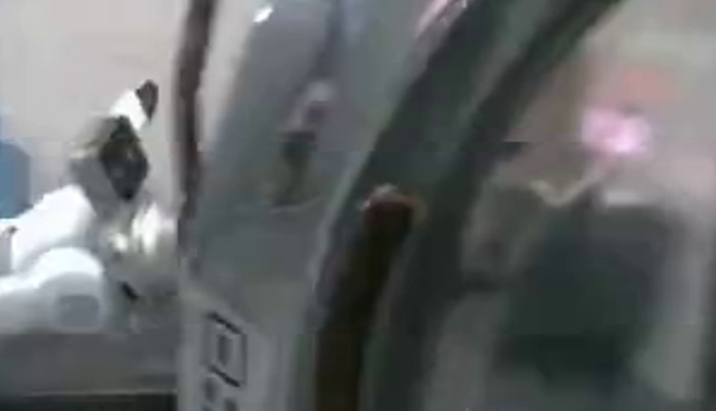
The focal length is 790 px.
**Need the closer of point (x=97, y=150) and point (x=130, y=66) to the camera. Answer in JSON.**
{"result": "point (x=97, y=150)"}

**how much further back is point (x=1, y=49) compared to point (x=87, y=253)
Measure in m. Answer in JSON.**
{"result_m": 2.540}

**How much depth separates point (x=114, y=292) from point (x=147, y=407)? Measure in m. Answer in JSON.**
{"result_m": 0.764}

